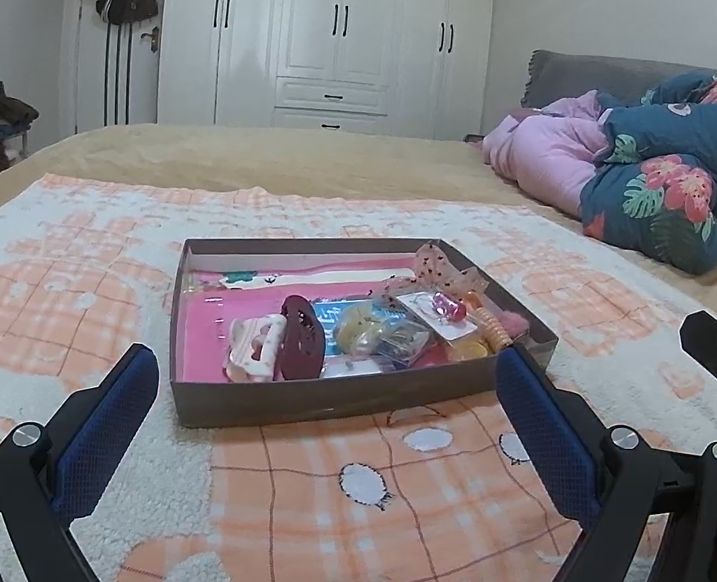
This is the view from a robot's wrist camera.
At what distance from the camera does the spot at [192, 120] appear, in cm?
241
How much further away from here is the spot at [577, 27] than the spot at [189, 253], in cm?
140
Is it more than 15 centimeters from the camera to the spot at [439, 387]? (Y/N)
Y
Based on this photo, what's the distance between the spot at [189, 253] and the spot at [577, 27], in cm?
250
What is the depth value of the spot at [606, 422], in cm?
28
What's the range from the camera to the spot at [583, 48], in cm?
182
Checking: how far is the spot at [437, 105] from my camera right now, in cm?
278
